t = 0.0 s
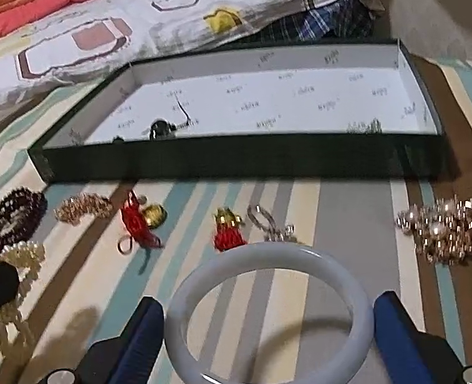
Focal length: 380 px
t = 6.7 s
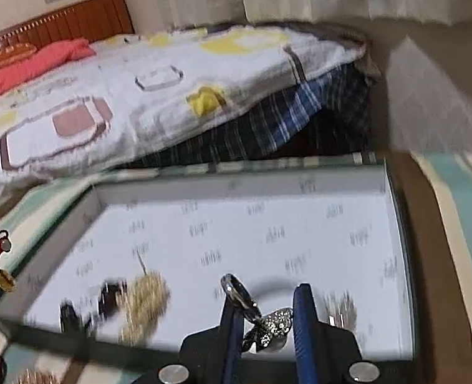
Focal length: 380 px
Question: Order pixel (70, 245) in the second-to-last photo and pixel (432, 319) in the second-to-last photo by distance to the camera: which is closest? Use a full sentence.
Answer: Between pixel (432, 319) in the second-to-last photo and pixel (70, 245) in the second-to-last photo, the nearer to the camera turns out to be pixel (432, 319) in the second-to-last photo.

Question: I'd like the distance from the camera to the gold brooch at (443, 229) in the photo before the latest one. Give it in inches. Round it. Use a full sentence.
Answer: The picture puts the gold brooch at (443, 229) in the photo before the latest one at a depth of 7 inches.

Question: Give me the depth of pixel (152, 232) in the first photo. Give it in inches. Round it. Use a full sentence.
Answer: Pixel (152, 232) in the first photo sits 9 inches from the camera.

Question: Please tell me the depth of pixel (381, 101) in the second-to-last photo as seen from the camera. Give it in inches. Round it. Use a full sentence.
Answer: Pixel (381, 101) in the second-to-last photo appears at a camera distance of 13 inches.

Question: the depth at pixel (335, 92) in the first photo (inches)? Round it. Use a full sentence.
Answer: In camera coordinates, pixel (335, 92) in the first photo has a depth of 14 inches.

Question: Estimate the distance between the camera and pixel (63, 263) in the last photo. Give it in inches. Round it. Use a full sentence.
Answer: Seen from the camera, pixel (63, 263) in the last photo lies at a depth of 14 inches.

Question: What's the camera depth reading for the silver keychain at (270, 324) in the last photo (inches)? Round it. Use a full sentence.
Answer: The camera's distance to the silver keychain at (270, 324) in the last photo comes out to 5 inches.

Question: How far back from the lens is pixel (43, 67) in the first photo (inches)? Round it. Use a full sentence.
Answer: From the lens, pixel (43, 67) in the first photo is about 27 inches away.

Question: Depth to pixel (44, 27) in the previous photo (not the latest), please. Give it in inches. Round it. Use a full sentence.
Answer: Relative to the camera, pixel (44, 27) in the previous photo (not the latest) sits at a depth of 44 inches.

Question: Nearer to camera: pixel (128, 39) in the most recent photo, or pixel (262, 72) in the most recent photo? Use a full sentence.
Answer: Comparing pixel (128, 39) in the most recent photo with pixel (262, 72) in the most recent photo, the nearer to the camera is pixel (262, 72) in the most recent photo.

